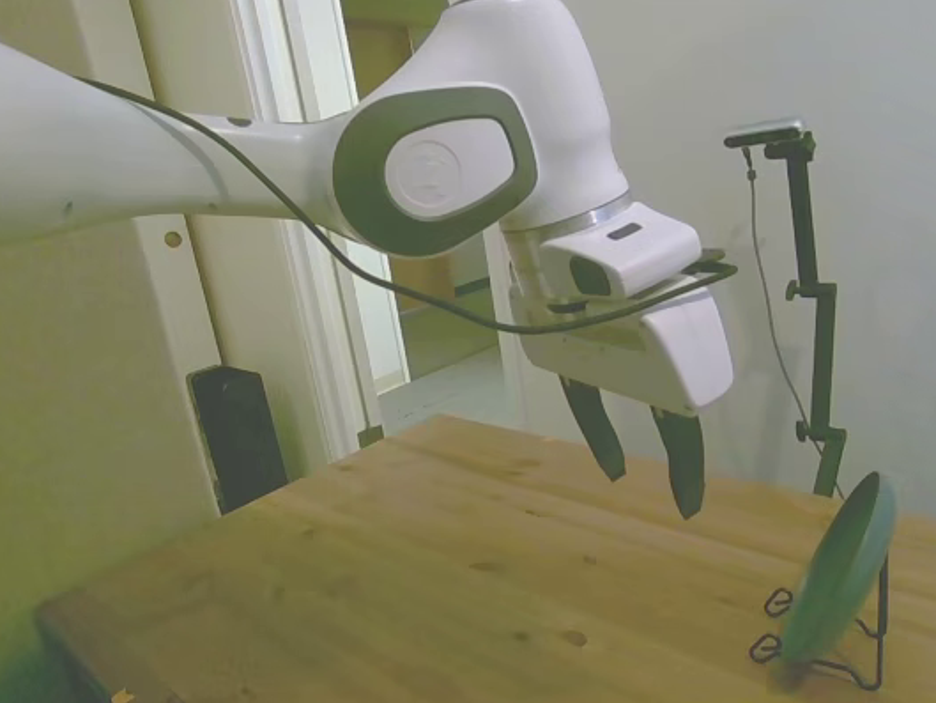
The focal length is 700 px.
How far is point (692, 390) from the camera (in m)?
0.40
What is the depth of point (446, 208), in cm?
37.0
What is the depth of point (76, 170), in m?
0.35
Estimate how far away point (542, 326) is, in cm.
51.7
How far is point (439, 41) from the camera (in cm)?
38.6
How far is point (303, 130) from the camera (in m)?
0.46
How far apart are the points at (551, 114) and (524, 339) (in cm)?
20.4
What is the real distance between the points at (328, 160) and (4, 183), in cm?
14.7
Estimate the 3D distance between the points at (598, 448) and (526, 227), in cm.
20.1
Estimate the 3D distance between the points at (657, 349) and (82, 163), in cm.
31.9
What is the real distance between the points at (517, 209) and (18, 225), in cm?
24.9
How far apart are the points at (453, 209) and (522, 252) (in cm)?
7.4
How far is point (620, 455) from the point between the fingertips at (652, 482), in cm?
4.1
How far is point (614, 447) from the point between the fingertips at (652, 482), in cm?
4.4
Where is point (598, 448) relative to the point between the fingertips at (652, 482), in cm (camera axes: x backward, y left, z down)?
-2.3, 3.8, -2.1
